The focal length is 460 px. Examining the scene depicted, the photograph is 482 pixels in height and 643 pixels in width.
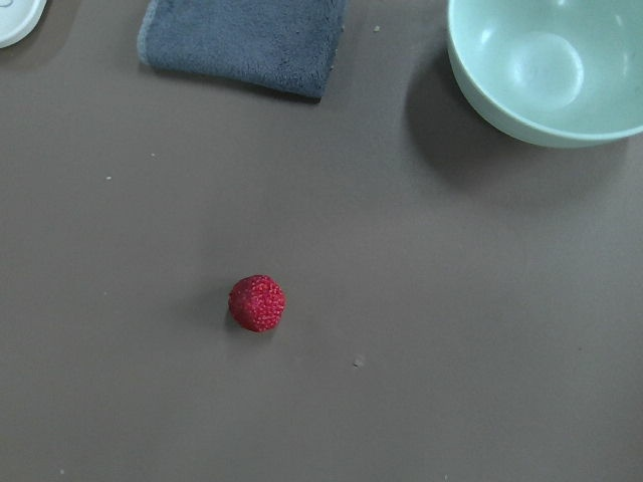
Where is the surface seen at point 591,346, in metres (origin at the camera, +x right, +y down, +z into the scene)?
(0.152, 0.061, 0.262)

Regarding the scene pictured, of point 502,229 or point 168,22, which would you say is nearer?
point 502,229

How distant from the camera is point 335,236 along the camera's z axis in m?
0.282

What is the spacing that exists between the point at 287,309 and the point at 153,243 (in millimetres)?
94

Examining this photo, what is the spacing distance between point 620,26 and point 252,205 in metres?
0.242

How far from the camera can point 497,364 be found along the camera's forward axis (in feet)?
0.865

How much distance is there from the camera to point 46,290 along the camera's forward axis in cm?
28.6

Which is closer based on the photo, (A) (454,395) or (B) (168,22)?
(A) (454,395)

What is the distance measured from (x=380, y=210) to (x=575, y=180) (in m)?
0.118

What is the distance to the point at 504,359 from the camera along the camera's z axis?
0.264 meters

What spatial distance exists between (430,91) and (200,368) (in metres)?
0.220

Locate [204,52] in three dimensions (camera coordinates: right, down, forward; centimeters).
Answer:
(-7.4, -11.7, 29.0)

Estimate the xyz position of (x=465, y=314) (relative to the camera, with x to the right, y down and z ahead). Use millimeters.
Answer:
(83, 44, 269)

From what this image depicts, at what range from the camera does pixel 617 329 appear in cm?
26.3

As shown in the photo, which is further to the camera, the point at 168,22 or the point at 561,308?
the point at 168,22

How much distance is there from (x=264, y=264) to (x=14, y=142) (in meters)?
0.187

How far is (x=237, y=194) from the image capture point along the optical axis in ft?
0.951

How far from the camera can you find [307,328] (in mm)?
273

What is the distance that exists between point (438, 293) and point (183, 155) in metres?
0.180

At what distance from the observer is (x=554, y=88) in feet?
0.932

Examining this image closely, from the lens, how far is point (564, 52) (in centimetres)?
28.7
